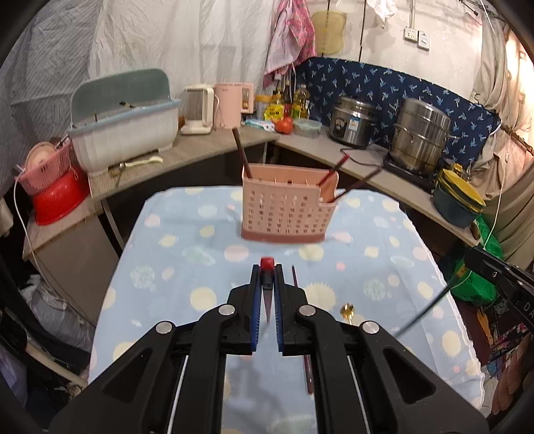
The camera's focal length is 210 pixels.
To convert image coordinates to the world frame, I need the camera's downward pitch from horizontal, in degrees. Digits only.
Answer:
40
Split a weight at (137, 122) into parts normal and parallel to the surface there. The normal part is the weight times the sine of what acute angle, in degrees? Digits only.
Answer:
9
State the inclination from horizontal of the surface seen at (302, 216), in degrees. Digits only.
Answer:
88
